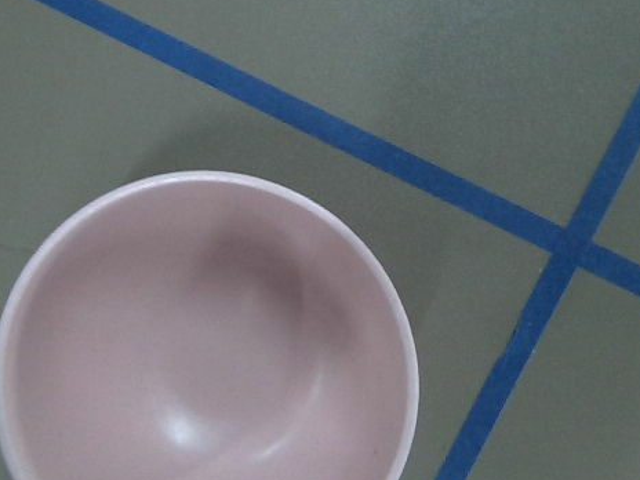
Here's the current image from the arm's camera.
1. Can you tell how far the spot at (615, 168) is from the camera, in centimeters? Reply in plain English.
The spot at (615, 168) lies at roughly 22.4 centimeters from the camera.
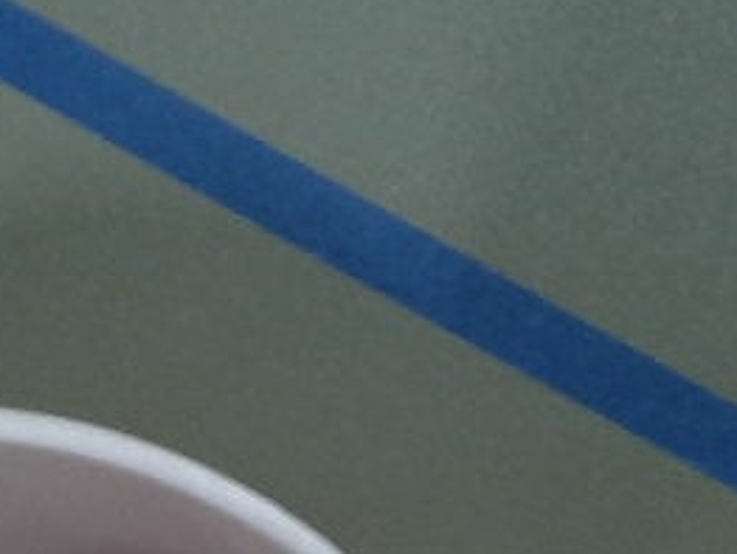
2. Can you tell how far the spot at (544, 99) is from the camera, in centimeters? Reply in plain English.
The spot at (544, 99) lies at roughly 18.2 centimeters from the camera.
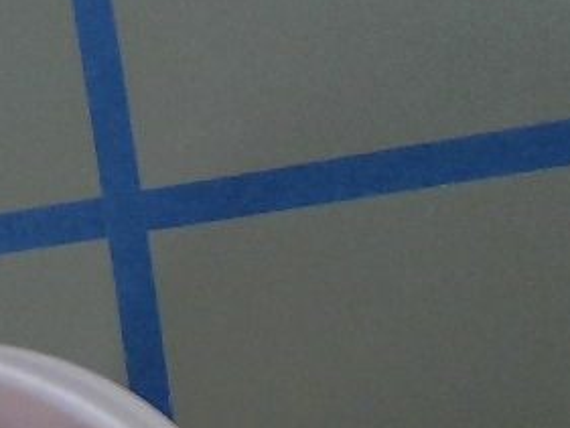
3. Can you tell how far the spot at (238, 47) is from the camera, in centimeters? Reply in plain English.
The spot at (238, 47) lies at roughly 21.8 centimeters from the camera.
